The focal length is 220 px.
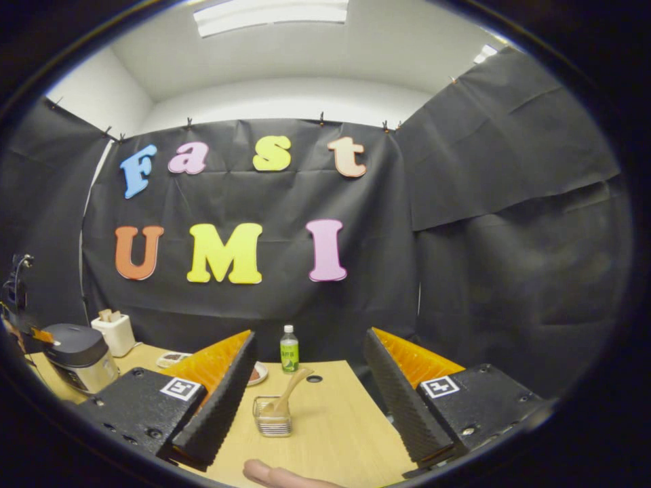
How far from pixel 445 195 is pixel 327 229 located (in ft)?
1.918

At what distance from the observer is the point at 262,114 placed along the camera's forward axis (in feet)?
3.753

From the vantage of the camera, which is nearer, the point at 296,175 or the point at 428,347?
the point at 428,347

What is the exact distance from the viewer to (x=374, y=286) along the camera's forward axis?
3.339 ft

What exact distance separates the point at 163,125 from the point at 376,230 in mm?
1766

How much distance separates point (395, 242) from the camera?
1055mm

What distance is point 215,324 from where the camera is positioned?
837 mm

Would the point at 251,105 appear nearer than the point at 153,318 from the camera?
No

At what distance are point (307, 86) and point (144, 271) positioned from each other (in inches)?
76.13

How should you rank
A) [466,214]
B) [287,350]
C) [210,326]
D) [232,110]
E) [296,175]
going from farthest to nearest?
1. [232,110]
2. [296,175]
3. [210,326]
4. [466,214]
5. [287,350]

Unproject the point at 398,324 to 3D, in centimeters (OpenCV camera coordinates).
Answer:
(37.2, 45.1, 98.1)

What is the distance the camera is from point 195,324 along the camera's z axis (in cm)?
81.5

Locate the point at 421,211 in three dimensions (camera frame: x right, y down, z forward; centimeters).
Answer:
(49.0, -18.6, 102.4)

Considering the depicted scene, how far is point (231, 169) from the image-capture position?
39.13 inches

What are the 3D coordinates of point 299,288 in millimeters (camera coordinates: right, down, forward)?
(-115, 226, 951)

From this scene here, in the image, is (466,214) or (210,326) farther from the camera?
(210,326)

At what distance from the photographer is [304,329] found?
924 mm

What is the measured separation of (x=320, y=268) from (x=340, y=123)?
3.334 ft

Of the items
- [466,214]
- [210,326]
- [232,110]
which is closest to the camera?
[466,214]

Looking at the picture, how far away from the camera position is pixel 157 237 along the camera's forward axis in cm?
85.0

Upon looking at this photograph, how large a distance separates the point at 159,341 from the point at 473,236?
4.964 feet

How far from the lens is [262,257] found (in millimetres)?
967

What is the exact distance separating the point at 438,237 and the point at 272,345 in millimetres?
948
